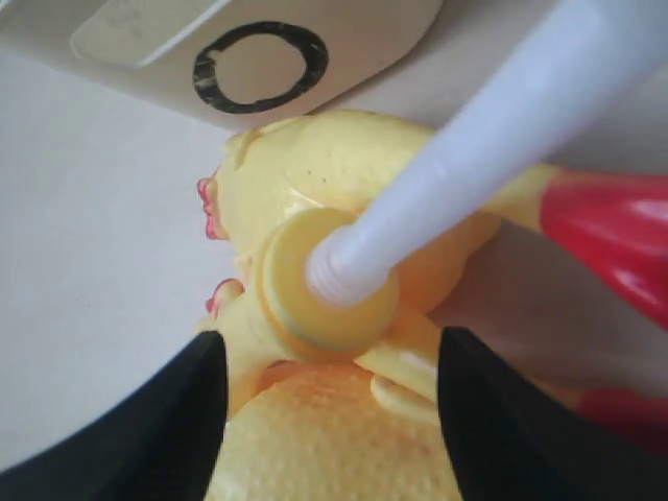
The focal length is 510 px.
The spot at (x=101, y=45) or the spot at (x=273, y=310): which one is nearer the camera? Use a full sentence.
Of the spot at (x=101, y=45) and the spot at (x=273, y=310), nearest the camera position is the spot at (x=273, y=310).
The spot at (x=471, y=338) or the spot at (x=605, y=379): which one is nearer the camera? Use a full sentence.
Of the spot at (x=471, y=338) and the spot at (x=605, y=379), nearest the camera position is the spot at (x=471, y=338).
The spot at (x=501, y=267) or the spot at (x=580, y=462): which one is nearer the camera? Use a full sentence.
Of the spot at (x=501, y=267) and the spot at (x=580, y=462), nearest the camera position is the spot at (x=580, y=462).
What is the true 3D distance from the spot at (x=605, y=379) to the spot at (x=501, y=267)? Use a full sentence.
The Euclidean distance from the spot at (x=605, y=379) to the spot at (x=501, y=267) measures 2.0 inches.
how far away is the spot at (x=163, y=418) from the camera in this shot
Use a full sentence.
Looking through the camera, the spot at (x=163, y=418) is about 3.2 inches away.
